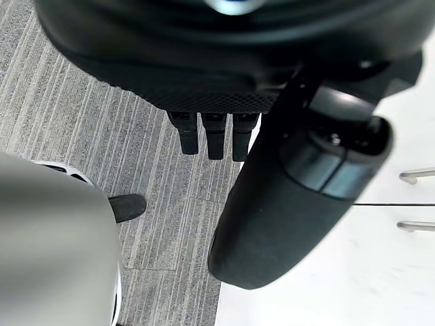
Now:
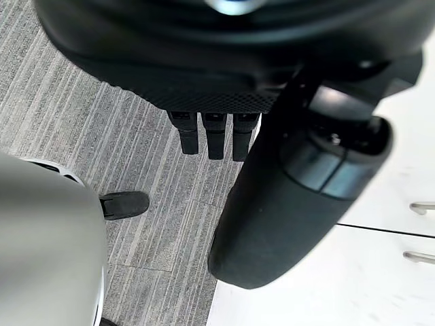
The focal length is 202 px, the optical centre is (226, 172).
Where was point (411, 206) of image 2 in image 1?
[401, 176]
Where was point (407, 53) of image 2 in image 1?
on the gripper
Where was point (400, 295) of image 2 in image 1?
[398, 266]
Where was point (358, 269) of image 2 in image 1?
[355, 246]
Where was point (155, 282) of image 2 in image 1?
[160, 282]
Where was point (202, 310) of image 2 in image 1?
[210, 305]
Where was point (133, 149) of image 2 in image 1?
[124, 152]
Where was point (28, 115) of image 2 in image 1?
[16, 128]
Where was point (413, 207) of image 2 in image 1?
[403, 177]
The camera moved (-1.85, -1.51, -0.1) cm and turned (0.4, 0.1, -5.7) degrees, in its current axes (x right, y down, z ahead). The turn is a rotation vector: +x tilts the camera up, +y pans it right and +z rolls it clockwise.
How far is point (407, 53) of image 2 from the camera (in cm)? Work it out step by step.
Same point in image 1: it moves with the camera, so can't triangulate
Estimated depth ≈ 4.4 cm
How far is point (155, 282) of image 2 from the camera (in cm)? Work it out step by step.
Same point in image 1: (160, 282)
Lens distortion: small
Corrected for the turn = (160, 282) rotated by (-0.4, -0.1, 5.7) degrees = (149, 277)
Disparity in x = 149 - 155 = -6 px, too small to triangulate
Estimated depth ≈ 57.2 cm
